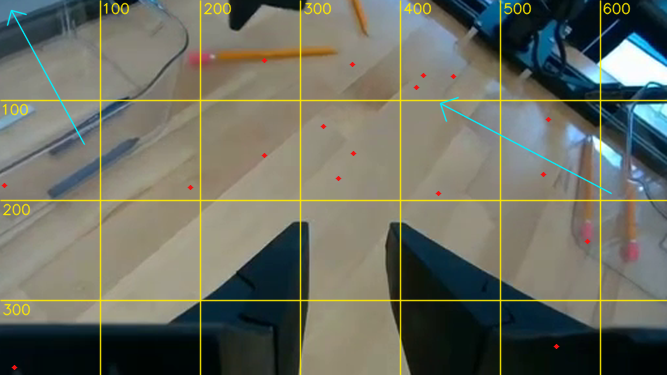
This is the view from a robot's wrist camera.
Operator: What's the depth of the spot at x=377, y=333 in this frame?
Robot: 0.379 m
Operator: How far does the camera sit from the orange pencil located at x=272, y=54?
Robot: 0.502 m
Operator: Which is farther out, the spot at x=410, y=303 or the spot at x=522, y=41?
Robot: the spot at x=522, y=41
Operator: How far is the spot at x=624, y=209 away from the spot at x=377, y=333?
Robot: 0.428 m
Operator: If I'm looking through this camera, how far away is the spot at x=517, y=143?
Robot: 0.591 m
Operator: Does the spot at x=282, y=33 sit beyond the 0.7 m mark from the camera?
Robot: no
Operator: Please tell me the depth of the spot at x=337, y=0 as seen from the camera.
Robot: 0.609 m
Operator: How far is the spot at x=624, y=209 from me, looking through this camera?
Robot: 0.595 m
